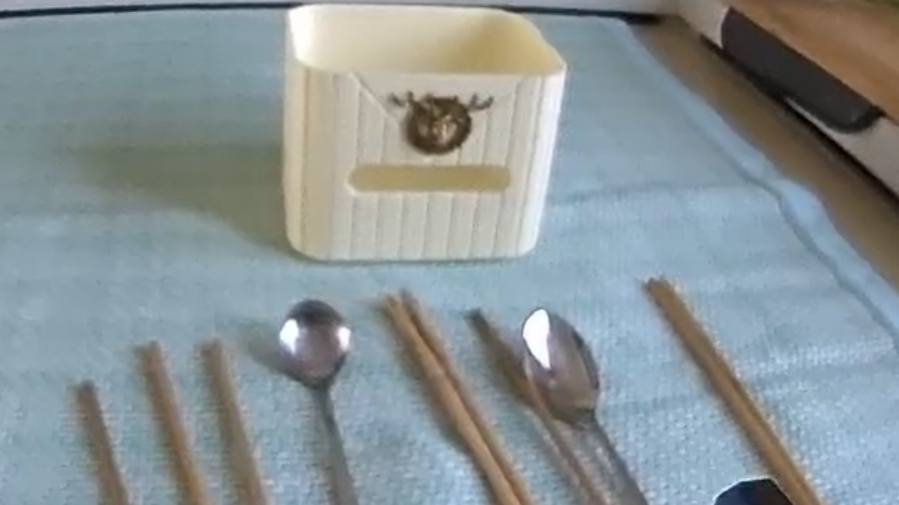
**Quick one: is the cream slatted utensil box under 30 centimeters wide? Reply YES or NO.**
YES

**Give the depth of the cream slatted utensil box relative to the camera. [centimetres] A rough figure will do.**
The distance from the camera to the cream slatted utensil box is 51 centimeters.

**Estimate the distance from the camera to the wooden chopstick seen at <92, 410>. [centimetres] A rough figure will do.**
From the viewpoint of this photo, the wooden chopstick seen at <92, 410> is 44 centimeters away.

